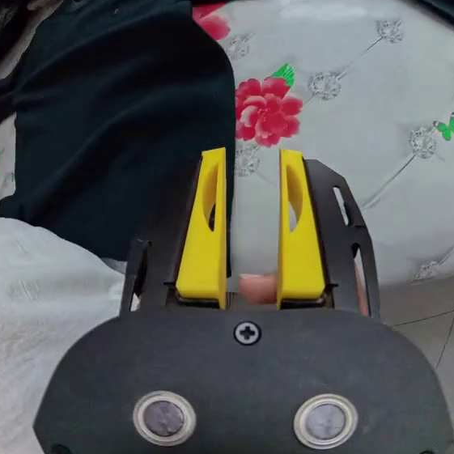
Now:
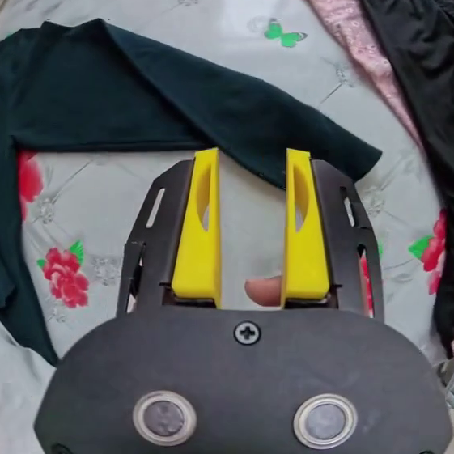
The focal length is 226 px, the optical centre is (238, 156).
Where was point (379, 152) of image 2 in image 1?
out of view
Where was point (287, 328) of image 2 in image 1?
on the gripper
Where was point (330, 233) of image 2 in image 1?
on the gripper
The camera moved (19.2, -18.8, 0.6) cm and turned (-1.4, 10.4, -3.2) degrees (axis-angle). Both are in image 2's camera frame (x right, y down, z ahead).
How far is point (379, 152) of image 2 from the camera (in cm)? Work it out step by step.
Same point in image 1: out of view, so can't triangulate
Estimated depth ≈ 20.0 cm
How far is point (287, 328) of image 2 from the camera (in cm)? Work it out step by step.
Same point in image 1: it moves with the camera, so can't triangulate
Estimated depth ≈ 4.4 cm
